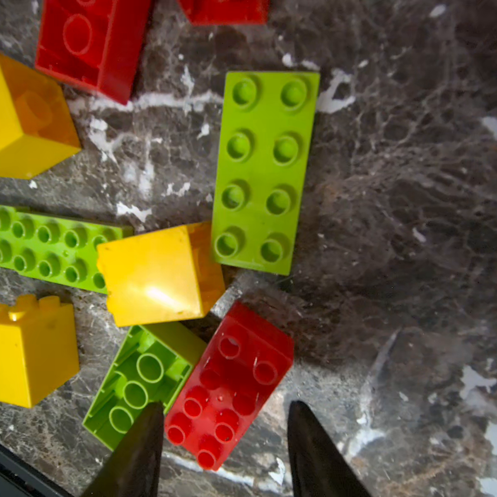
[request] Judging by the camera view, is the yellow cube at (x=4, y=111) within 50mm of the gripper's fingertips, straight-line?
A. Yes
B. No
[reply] B
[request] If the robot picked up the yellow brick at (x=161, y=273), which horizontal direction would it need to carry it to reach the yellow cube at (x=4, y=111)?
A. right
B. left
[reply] B
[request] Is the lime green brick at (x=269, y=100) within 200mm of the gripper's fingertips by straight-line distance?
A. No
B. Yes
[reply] B
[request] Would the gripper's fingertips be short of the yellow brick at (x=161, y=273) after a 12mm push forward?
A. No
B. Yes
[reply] B
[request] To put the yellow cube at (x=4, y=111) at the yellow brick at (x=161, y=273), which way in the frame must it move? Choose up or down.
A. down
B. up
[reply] A
